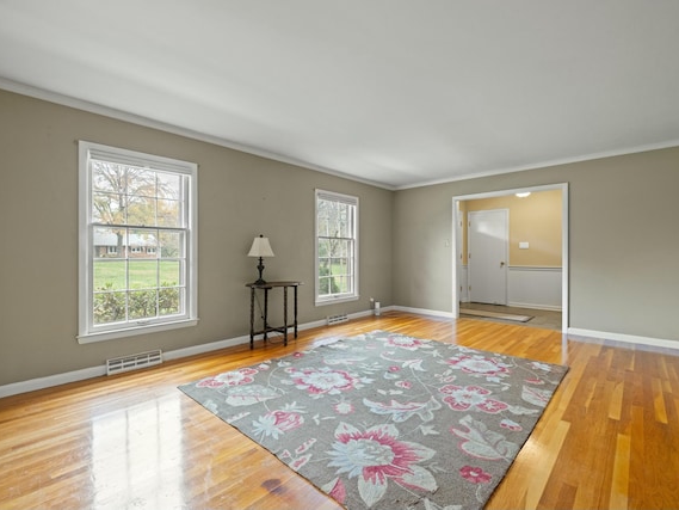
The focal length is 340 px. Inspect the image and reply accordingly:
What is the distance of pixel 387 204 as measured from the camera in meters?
6.93

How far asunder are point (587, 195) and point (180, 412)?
5613 millimetres

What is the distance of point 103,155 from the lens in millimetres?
3285

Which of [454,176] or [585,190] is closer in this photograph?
[585,190]

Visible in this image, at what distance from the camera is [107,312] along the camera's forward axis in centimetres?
338

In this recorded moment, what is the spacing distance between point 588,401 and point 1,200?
5076 mm

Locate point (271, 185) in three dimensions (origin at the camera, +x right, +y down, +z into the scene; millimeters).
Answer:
(-966, -984, 4781)

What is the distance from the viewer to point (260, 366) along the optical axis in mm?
3494

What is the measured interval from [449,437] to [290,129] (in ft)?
10.9

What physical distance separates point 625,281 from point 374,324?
11.6ft

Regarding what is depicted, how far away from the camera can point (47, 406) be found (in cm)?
261

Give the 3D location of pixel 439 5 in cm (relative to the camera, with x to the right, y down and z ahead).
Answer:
(56, -140, 189)

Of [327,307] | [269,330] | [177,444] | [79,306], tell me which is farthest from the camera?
[327,307]

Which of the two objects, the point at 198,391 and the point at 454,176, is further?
the point at 454,176

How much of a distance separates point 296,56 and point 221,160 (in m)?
2.17

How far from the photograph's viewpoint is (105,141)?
3301 millimetres

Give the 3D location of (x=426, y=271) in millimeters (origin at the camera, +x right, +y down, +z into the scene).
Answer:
(1696, 326, 6552)

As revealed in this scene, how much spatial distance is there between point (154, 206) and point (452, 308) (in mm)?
5064

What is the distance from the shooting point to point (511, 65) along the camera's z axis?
98.1 inches

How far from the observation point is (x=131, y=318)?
354 cm

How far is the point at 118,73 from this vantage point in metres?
2.63

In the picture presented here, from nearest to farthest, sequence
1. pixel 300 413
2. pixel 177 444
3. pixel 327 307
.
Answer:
pixel 177 444 < pixel 300 413 < pixel 327 307

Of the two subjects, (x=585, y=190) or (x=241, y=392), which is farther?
(x=585, y=190)
